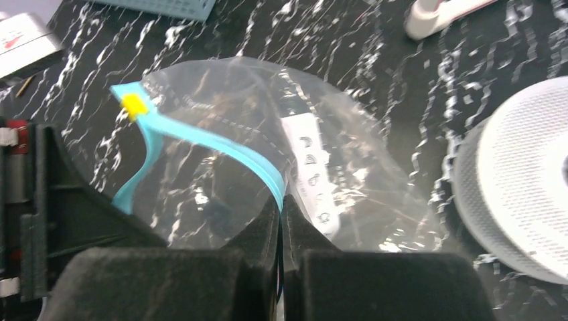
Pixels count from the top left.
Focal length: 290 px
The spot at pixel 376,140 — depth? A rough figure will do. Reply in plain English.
Estimated at 365 millimetres.
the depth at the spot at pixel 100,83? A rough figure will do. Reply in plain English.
I'd say 467 millimetres.
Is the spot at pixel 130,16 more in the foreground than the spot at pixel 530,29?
no
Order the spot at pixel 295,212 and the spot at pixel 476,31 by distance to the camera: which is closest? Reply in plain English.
The spot at pixel 295,212 is closer.
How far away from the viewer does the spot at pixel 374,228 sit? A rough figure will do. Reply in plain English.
Maybe 337 millimetres.
